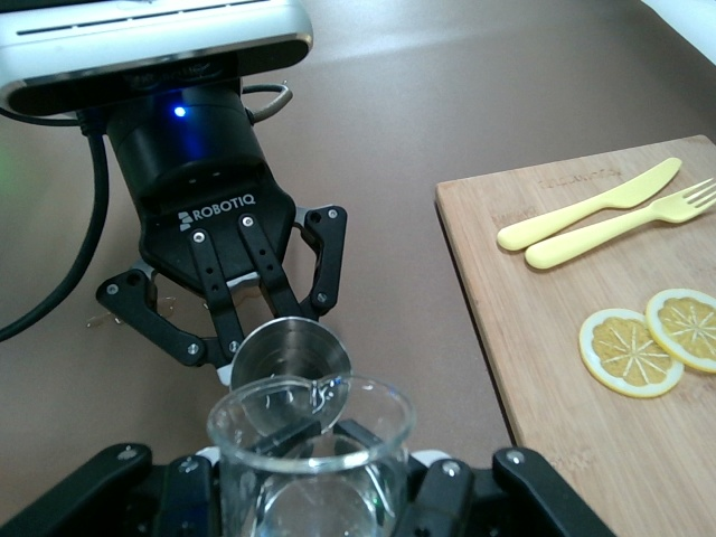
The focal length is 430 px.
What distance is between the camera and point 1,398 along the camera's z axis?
0.333 metres

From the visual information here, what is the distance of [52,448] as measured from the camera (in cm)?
30.3

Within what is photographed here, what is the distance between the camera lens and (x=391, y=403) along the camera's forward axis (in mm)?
139

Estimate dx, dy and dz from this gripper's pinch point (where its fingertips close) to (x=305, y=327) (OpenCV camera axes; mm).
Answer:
(-12, -36, 15)

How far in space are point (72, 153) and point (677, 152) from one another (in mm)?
647

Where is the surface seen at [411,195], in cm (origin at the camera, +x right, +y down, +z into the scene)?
(4.6, -7.0, 40.2)

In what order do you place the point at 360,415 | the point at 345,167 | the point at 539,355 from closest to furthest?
the point at 360,415 → the point at 539,355 → the point at 345,167

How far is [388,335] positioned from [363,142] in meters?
0.232

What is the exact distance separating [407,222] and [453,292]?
8.4cm

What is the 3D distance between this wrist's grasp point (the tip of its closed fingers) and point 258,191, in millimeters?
115

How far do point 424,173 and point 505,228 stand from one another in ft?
0.386

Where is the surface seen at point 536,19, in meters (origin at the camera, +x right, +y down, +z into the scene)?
(0.231, -0.331, 0.565)

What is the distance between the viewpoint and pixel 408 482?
113mm

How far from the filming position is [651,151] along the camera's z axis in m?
0.367

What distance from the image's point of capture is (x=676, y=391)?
0.250m

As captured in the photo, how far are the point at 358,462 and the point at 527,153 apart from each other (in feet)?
1.247

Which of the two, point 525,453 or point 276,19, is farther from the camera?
point 276,19

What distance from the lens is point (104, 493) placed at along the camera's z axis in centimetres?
9.1

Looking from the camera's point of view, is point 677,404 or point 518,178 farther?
point 518,178

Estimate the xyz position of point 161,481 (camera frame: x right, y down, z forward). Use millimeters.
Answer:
(-48, 51, 103)

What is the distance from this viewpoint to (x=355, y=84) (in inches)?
20.91

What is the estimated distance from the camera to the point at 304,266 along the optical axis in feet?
1.214

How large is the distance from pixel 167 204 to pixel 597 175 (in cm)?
33.3

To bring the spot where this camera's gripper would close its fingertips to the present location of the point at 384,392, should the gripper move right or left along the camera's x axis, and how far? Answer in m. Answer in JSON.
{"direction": "right", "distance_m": 0.019}

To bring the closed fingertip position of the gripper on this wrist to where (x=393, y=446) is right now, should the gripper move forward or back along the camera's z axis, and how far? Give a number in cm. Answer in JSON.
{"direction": "back", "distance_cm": 5.1}

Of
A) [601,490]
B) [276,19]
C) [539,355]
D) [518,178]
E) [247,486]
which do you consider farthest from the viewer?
[518,178]

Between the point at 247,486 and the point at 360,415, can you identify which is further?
the point at 360,415
